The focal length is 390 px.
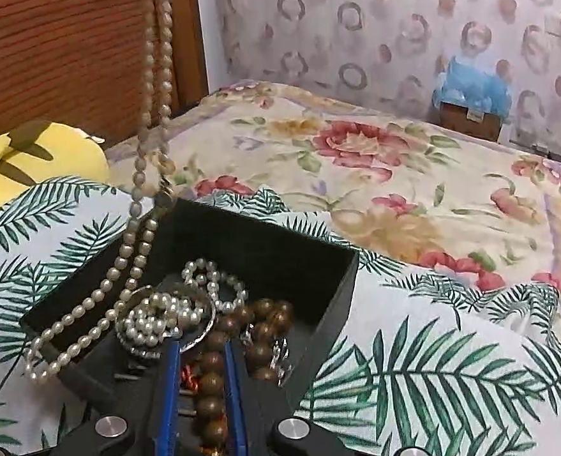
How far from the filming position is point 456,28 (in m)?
1.566

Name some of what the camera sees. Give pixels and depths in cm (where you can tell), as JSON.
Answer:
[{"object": "pearl necklace", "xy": [166, 83]}, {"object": "leaf-print cloth", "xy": [458, 398], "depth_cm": 18.8}, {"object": "louvred wooden wardrobe", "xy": [50, 34], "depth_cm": 77.9}, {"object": "black box", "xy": [324, 309]}, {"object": "brown wooden bead bracelet", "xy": [212, 379]}]

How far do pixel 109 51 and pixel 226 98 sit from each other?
43.5 centimetres

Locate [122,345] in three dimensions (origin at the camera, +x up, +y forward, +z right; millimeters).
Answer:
(-69, 210, -91)

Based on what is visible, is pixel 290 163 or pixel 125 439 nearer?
pixel 125 439

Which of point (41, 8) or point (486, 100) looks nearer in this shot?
point (41, 8)

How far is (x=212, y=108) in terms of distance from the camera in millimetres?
1227

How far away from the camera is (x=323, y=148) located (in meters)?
1.073

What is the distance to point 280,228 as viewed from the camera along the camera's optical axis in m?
0.215

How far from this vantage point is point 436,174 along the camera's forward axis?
3.192 ft

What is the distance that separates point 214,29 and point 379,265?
1897 millimetres

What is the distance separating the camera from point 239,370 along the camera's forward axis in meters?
0.101

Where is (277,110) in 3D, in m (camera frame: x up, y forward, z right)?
(0.379, 1.236, -0.001)

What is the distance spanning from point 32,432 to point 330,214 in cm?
68.4

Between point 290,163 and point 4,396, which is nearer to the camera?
point 4,396

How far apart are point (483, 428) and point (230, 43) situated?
227.9 centimetres

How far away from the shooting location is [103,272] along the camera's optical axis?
0.674 feet

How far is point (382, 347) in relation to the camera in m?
0.218
